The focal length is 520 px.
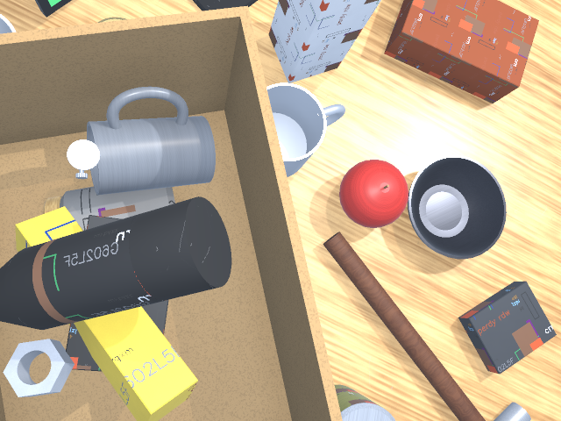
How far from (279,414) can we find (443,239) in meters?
0.284

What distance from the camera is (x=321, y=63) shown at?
616 mm

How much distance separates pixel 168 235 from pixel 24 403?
0.350 m

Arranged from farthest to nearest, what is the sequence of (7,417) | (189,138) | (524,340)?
(524,340) → (7,417) → (189,138)

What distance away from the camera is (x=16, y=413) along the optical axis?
538 mm

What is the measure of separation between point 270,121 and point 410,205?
26.3cm

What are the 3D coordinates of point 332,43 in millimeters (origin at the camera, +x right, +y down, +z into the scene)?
(57, -181, 566)

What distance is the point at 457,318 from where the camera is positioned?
633mm

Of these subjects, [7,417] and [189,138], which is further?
[7,417]

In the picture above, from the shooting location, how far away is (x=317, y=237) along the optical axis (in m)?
0.620

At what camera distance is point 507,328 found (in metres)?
0.613

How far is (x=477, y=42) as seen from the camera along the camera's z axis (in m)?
0.628

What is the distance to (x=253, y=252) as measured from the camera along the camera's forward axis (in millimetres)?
602

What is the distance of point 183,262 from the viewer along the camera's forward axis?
0.312m

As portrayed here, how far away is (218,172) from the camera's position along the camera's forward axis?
0.610m

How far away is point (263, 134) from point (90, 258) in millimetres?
161

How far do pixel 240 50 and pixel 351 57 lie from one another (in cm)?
26.4

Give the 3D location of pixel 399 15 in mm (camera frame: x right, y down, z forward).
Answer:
(154, -253, 674)

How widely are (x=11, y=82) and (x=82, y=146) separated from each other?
78 mm

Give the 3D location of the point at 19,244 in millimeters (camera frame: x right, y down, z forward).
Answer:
(-217, 28, 441)

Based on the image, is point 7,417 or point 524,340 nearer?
point 7,417

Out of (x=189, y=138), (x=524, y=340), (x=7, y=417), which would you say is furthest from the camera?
(x=524, y=340)
